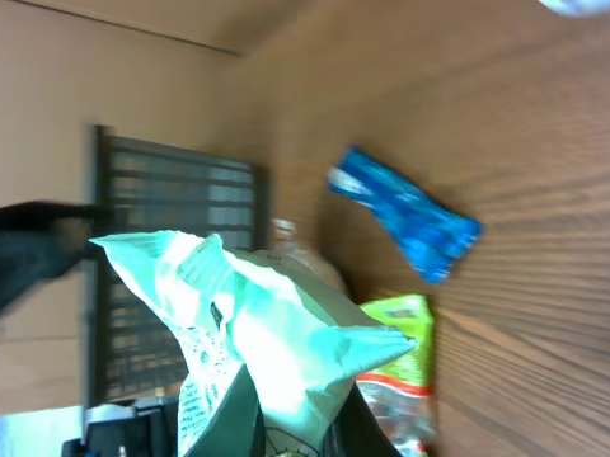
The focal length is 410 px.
Along the viewing direction, how far away is the point at (31, 34)?
about 764 mm
Which is the more faraway one, the point at (381, 188) or the point at (290, 36)?
the point at (290, 36)
What's the 3D distance the point at (360, 430) to the point at (156, 337)?
about 585 mm
What's the distance from my viewpoint to the point at (257, 164)?
about 743 mm
Distance of the point at (257, 164) relative to the point at (290, 36)?
about 220 mm
